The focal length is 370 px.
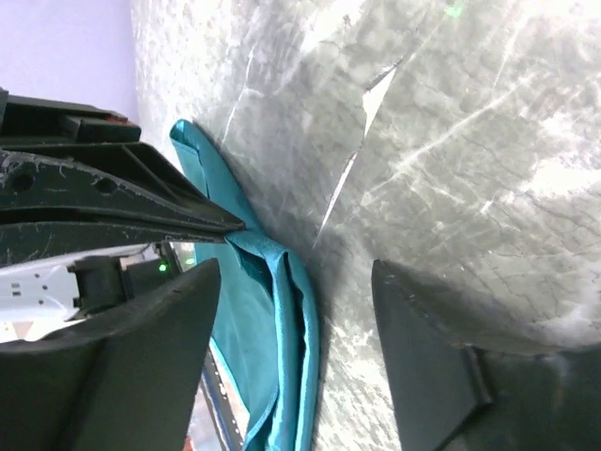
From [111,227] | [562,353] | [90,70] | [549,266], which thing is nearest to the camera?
[562,353]

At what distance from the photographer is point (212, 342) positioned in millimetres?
426

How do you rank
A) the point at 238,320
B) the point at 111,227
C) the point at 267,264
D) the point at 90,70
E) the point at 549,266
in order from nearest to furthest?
the point at 549,266 → the point at 111,227 → the point at 267,264 → the point at 238,320 → the point at 90,70

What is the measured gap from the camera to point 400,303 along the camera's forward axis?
104 mm

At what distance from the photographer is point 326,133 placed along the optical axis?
16.7 centimetres

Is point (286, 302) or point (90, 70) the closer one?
point (286, 302)

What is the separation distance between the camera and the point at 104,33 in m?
0.548

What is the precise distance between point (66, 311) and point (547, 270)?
527mm

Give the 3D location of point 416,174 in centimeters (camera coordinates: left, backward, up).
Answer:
(-3.7, -12.6, 1.7)

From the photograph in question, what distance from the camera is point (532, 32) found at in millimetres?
87

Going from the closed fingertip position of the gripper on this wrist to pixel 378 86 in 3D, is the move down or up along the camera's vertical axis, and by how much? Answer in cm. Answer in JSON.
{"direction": "up", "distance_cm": 6.8}

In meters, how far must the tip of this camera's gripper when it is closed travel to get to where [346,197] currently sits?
0.039

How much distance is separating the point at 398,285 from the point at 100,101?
67.2cm

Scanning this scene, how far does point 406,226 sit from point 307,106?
0.079m

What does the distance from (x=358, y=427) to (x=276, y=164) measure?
149 mm

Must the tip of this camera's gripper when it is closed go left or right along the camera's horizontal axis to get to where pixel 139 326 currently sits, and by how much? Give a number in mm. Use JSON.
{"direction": "left", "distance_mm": 32}

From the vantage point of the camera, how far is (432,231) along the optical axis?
12.5cm

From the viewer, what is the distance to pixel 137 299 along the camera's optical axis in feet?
0.331

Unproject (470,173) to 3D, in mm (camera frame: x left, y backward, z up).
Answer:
(-48, -108, 15)

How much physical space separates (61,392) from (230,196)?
20.9 centimetres

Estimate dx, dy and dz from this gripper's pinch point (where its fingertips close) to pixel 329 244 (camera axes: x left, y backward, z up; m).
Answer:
(-0.016, -0.032, 0.008)

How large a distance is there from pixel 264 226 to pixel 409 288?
145mm

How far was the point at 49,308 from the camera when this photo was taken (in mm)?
446

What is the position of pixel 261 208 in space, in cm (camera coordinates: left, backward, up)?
(3.1, -24.5, 1.0)

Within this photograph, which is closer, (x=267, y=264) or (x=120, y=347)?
(x=120, y=347)

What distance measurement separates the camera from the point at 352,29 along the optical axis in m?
0.139

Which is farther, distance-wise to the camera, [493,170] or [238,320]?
[238,320]
